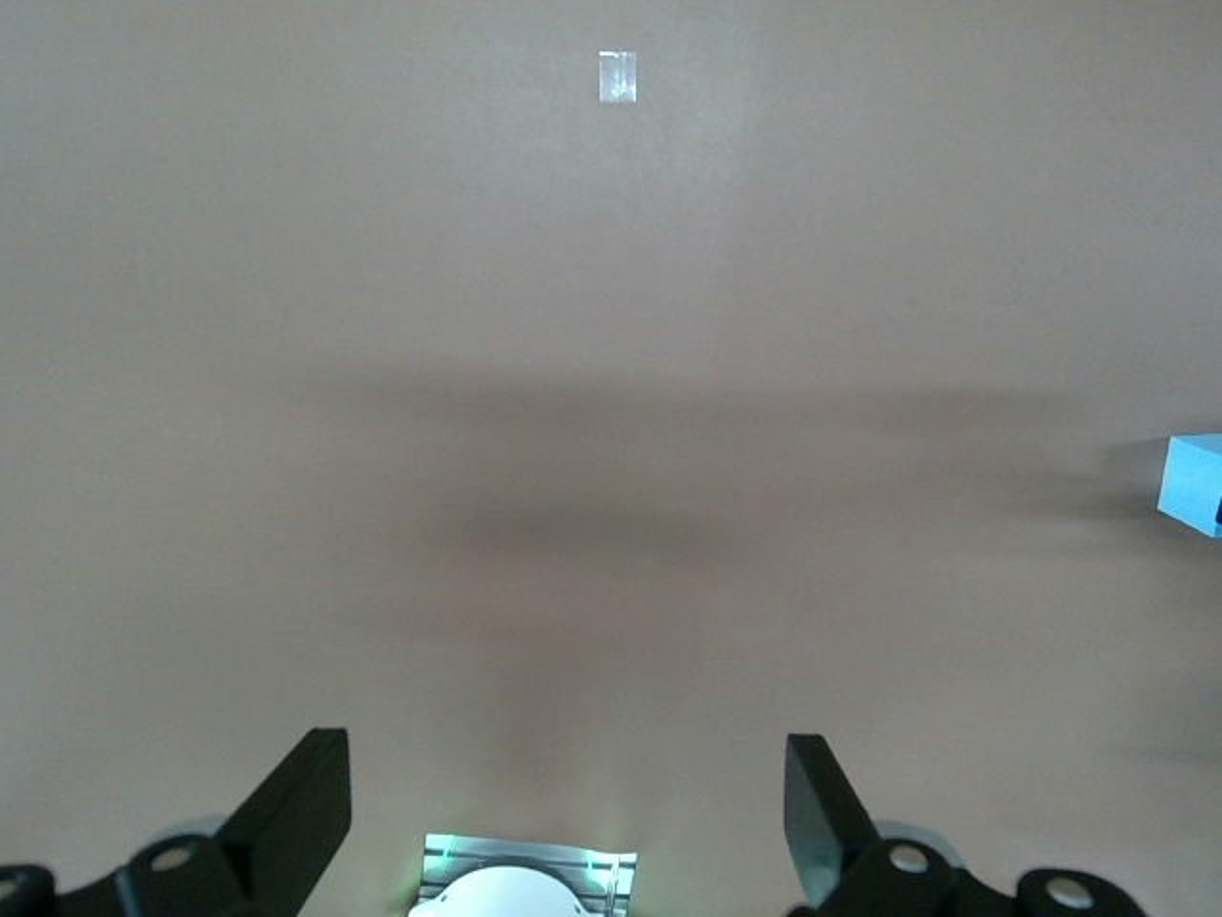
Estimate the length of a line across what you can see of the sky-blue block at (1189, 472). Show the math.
Actual span ~ 6.6 cm
Endpoints: (1189, 436), (1189, 524)
Span in pixels = 524 - 436 = 88 px
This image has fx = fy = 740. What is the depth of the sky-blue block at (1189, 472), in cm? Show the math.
Depth = focal length * actual span / span in pixels = 740 * 6.6 / 88 = 55.5 cm
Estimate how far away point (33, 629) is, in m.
0.601
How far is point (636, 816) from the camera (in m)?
0.672
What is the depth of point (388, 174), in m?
0.490
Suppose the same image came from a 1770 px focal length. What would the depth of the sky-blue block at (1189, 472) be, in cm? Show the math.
Depth = focal length * actual span / span in pixels = 1770 * 6.6 / 88 = 132.8 cm
